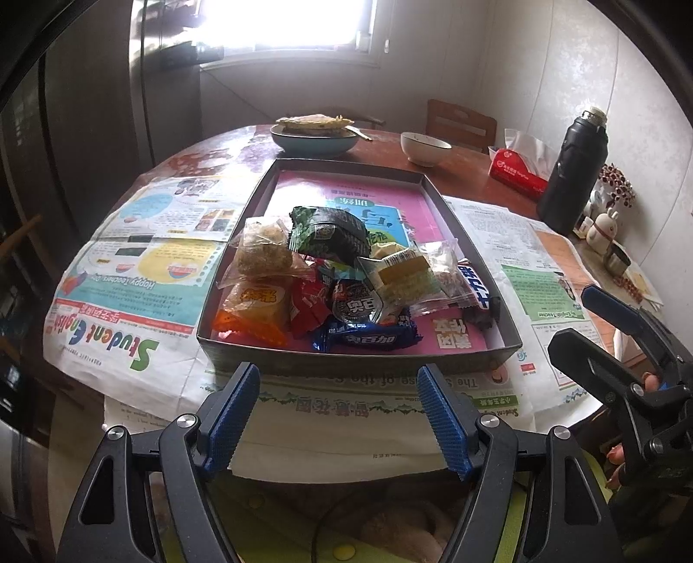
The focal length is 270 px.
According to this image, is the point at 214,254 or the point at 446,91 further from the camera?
the point at 446,91

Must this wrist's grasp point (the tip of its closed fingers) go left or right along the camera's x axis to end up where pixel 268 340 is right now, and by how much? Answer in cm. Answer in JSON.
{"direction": "left", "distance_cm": 4.8}

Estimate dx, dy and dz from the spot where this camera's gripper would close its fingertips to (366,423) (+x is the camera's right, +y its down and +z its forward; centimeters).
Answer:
(1.6, 4.8, 2.9)

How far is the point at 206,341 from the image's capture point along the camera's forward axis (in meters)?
0.14

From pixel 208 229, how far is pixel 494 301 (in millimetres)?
308

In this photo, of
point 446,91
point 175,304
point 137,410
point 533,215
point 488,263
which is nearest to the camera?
point 137,410

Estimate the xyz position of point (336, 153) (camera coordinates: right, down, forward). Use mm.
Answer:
(-10, -275, 463)

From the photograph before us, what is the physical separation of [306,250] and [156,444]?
5.62 inches

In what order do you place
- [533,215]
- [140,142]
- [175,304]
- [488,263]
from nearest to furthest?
[175,304] < [488,263] < [533,215] < [140,142]

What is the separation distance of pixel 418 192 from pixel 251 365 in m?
0.36

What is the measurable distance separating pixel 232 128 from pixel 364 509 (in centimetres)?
153.4

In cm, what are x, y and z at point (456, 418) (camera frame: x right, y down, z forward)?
(3.8, 4.0, 7.6)

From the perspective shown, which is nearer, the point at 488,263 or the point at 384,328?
the point at 384,328

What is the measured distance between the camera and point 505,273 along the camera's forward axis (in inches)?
11.21

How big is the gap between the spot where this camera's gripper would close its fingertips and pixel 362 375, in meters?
0.05

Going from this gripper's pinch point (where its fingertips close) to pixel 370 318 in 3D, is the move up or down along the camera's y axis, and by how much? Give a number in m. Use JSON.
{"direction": "up", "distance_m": 0.020}

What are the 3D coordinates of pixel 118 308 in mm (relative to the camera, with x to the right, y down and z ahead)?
(-214, 12, 190)

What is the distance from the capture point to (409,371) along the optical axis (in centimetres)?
17.2

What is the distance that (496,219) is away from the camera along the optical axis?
379mm

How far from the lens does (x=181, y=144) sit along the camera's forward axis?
2.838ft

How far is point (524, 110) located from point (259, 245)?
1418 millimetres

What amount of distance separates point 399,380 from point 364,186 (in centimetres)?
28.1

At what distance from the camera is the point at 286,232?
0.18 metres

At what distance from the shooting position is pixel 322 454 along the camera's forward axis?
0.14 meters

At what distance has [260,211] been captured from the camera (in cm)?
28.5

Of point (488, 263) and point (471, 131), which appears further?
point (471, 131)

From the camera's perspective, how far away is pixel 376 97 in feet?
3.61
